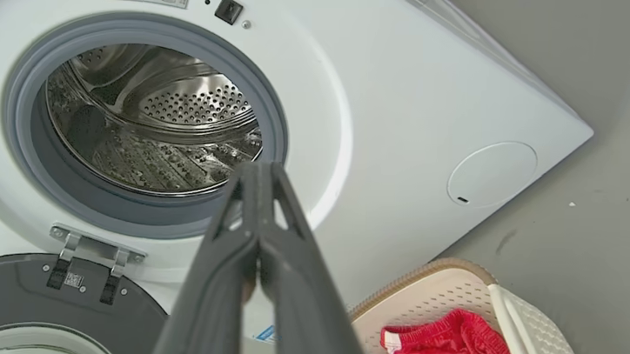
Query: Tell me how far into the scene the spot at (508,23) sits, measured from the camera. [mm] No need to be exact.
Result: 800 mm
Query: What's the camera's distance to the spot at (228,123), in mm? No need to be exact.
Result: 936 mm
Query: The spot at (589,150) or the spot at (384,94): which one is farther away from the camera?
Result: the spot at (589,150)
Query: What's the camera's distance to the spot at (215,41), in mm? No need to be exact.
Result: 430 mm
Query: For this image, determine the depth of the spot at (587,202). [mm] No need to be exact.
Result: 580 mm
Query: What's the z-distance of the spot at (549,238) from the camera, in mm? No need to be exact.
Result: 603 mm
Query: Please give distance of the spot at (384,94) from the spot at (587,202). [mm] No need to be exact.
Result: 304 mm
